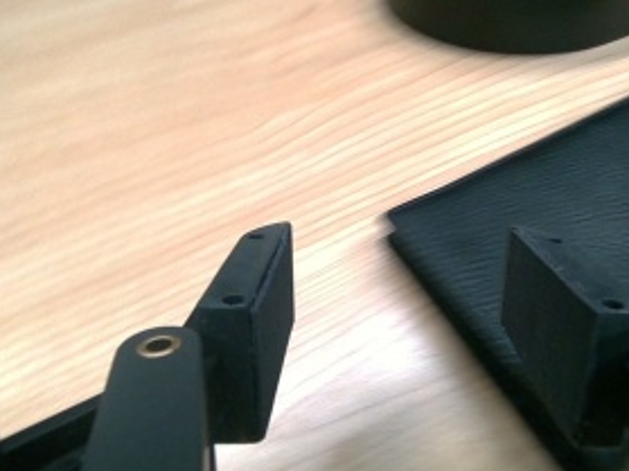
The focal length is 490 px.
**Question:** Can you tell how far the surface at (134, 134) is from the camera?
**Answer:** About 22.9 centimeters.

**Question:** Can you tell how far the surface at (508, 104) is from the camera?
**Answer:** About 20.6 centimeters.

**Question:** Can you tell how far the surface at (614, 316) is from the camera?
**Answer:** About 6.6 centimeters.

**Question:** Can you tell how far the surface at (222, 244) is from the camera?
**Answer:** About 17.7 centimeters.

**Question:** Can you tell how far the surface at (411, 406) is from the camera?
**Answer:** About 12.9 centimeters.

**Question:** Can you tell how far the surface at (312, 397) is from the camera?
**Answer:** About 13.5 centimeters.

